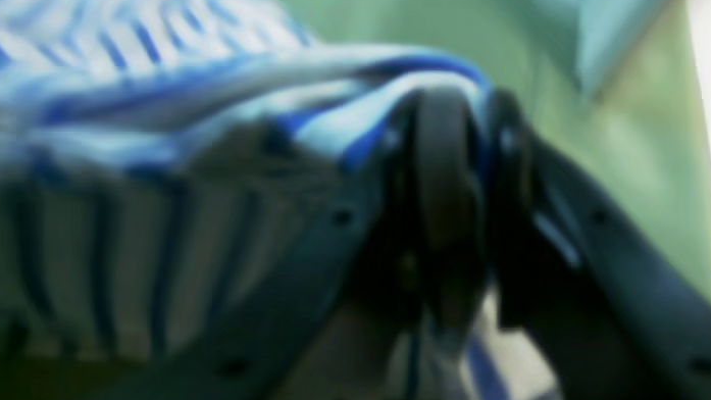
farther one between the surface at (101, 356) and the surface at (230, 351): surface at (101, 356)
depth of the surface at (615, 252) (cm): 6.9
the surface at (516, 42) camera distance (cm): 42.8
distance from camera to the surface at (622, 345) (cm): 6.0
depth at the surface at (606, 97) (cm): 40.6
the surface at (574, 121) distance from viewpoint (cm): 39.5
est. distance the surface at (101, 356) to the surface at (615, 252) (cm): 23.8
